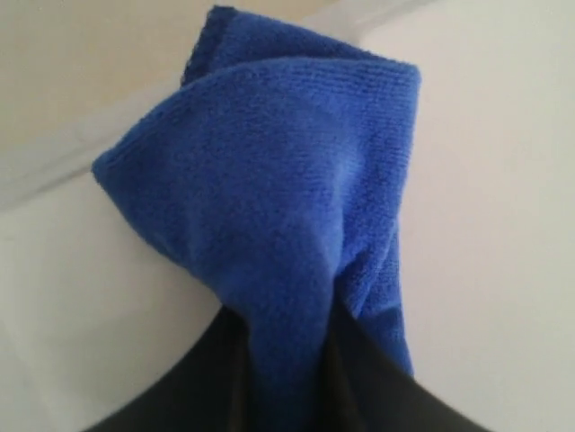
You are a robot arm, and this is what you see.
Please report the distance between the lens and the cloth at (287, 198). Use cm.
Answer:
around 9.3 cm
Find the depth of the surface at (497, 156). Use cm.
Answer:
around 14.9 cm
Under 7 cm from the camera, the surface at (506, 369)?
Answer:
no
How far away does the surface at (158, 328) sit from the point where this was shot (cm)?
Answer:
around 12.9 cm
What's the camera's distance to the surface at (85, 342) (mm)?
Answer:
around 125 mm
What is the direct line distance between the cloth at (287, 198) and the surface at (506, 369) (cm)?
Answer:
around 10.4 cm
